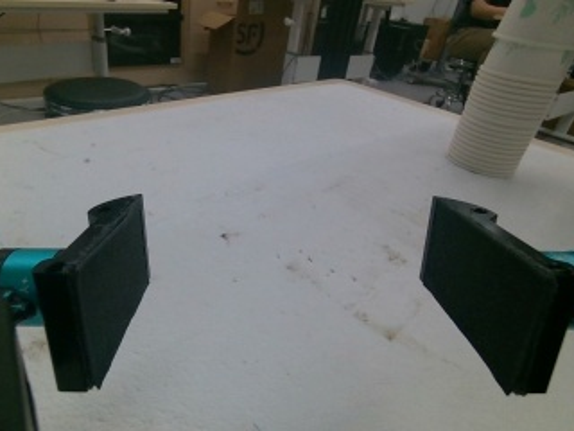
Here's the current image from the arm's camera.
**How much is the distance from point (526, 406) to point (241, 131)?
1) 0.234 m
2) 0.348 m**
2) 0.348 m

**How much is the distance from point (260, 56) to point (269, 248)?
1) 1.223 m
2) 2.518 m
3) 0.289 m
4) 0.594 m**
2) 2.518 m

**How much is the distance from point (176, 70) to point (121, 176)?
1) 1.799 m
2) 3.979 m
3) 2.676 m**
3) 2.676 m

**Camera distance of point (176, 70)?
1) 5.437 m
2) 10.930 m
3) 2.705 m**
3) 2.705 m

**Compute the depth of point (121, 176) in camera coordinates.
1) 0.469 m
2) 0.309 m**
2) 0.309 m

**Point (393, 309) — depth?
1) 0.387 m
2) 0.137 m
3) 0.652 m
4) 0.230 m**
4) 0.230 m

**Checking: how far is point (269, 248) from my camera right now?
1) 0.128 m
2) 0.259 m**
2) 0.259 m

